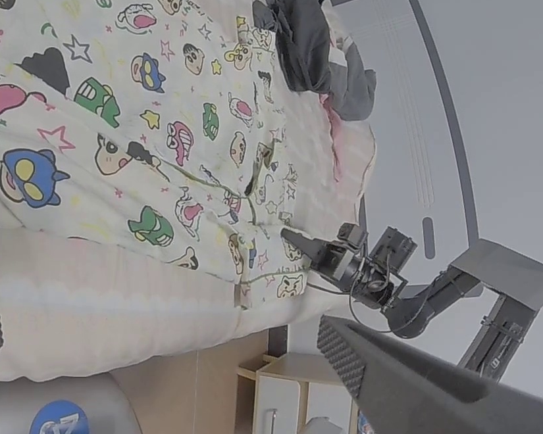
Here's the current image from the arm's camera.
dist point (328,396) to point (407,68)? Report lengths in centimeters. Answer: 133.7 centimeters
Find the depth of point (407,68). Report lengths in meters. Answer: 1.457 meters
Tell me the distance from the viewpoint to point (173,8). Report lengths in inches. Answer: 13.7 inches
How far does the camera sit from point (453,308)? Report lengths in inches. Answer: 53.7 inches
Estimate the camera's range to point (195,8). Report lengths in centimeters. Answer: 38.6 centimeters
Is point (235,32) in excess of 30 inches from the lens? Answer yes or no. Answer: no
